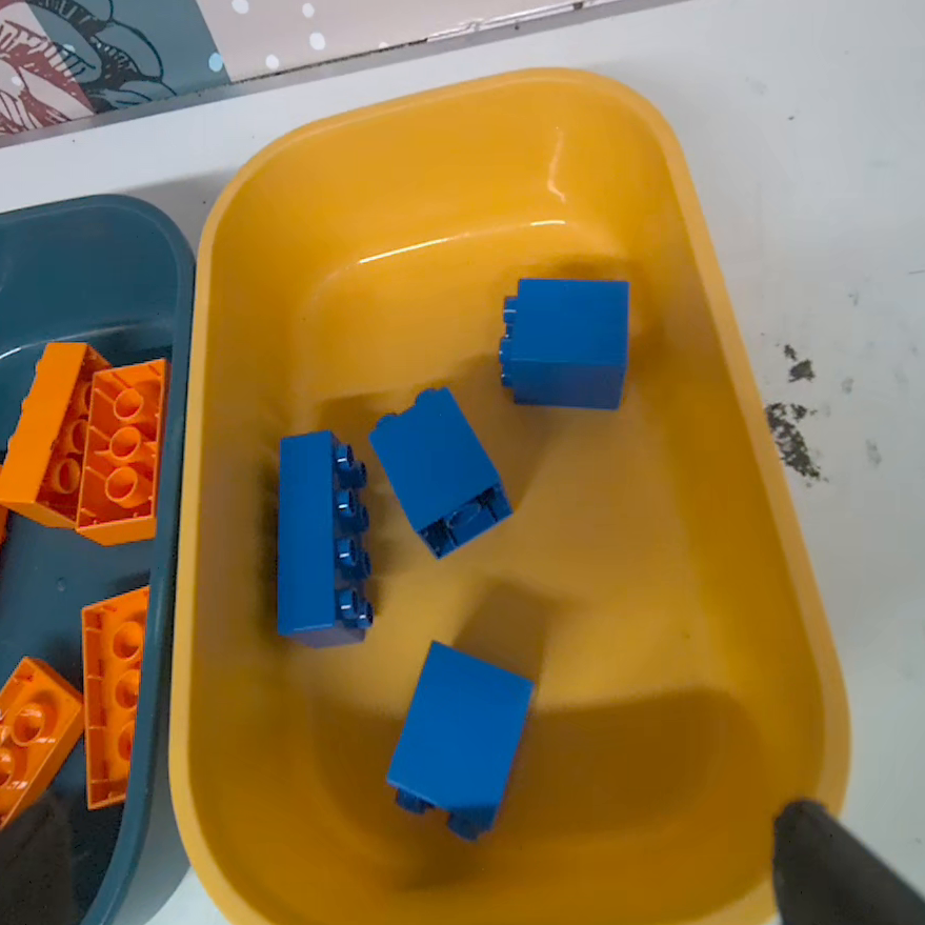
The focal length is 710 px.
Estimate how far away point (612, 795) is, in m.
0.214
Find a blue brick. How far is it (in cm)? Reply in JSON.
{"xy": [323, 518], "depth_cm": 23.2}
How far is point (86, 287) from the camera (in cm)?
29.9
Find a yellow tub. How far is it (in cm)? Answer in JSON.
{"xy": [639, 592], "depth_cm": 23.4}
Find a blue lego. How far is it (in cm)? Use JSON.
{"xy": [442, 475], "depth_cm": 22.9}
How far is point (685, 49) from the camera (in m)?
0.324
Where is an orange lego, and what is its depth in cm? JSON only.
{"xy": [21, 742], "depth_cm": 24.4}
